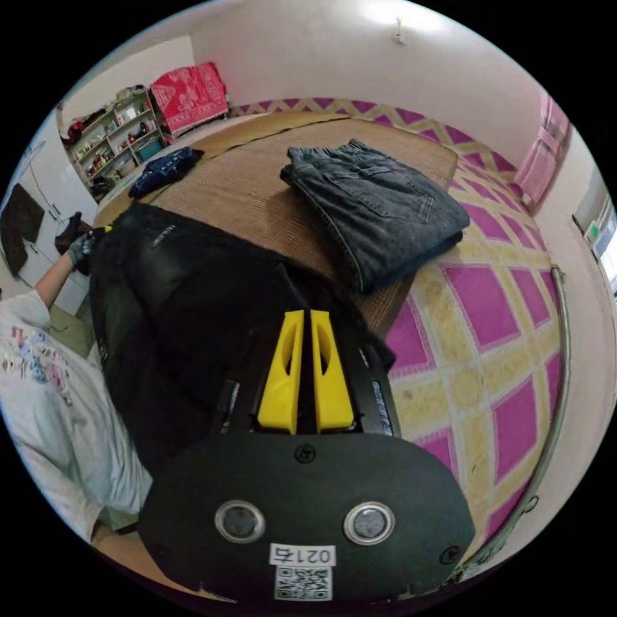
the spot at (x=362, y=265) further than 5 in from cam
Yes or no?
yes

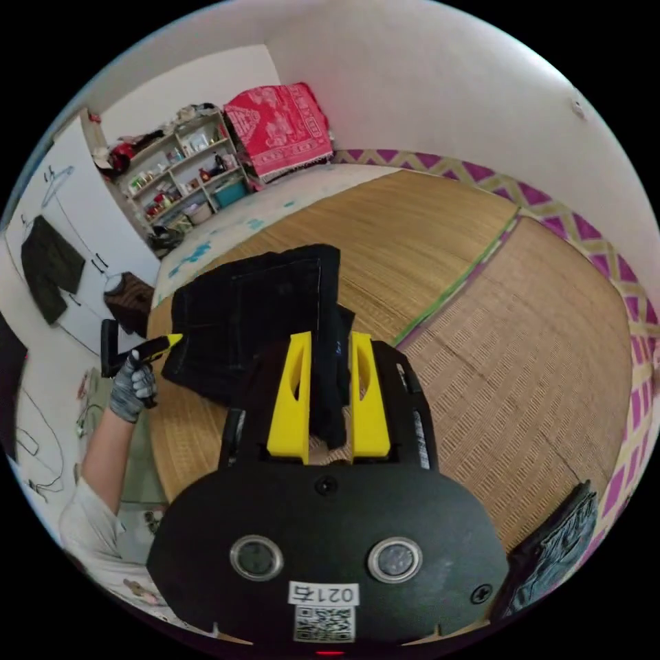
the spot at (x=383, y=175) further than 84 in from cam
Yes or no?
no

